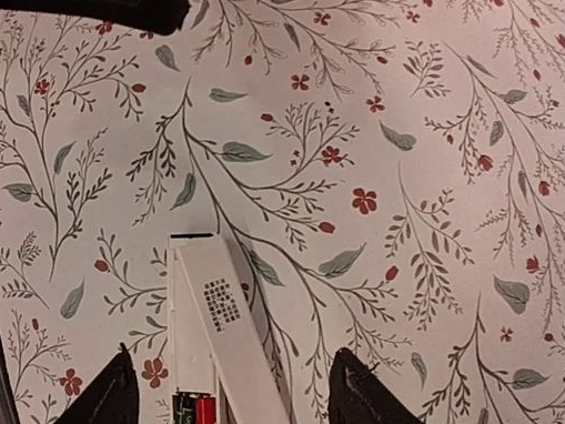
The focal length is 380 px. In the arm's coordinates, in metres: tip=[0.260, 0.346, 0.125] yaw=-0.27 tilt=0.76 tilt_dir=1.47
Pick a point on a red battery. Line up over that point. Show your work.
Red battery: pixel (204, 404)
Spot straight below the gripper: (264, 325)
Error right in the image ≈ -0.032 m
Error up in the image ≈ -0.043 m
Image right, in the arm's axes = (cos(yaw), sin(yaw)) = (cos(-0.27), sin(-0.27)) = (0.964, -0.267)
Image up, in the arm's axes = (-sin(yaw), cos(yaw)) = (0.267, 0.964)
Move = error right * image right + error up * image up = -0.032 * (0.964, -0.267) + (-0.043) * (0.267, 0.964) = (-0.042, -0.033) m
Goal = tip + move = (0.260, 0.346) + (-0.042, -0.033) = (0.218, 0.313) m
Distance to move = sqrt((-0.042)^2 + (-0.033)^2) = 0.053 m
Lined up before the move (within 0.02 m)? 0.053 >= 0.02, so no
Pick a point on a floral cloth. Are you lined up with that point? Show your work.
Floral cloth: pixel (364, 117)
Spot straight below the gripper: (264, 325)
Error right in the image ≈ 0.073 m
Error up in the image ≈ 0.129 m
Image right, in the arm's axes = (cos(yaw), sin(yaw)) = (cos(-0.27), sin(-0.27)) = (0.964, -0.267)
Image up, in the arm's axes = (-sin(yaw), cos(yaw)) = (0.267, 0.964)
Move = error right * image right + error up * image up = 0.073 * (0.964, -0.267) + 0.129 * (0.267, 0.964) = (0.105, 0.105) m
Goal = tip + move = (0.260, 0.346) + (0.105, 0.105) = (0.365, 0.451) m
Distance to move = sqrt(0.105^2 + 0.105^2) = 0.148 m
Lined up (within 0.02 m)? 0.148 >= 0.02, so no
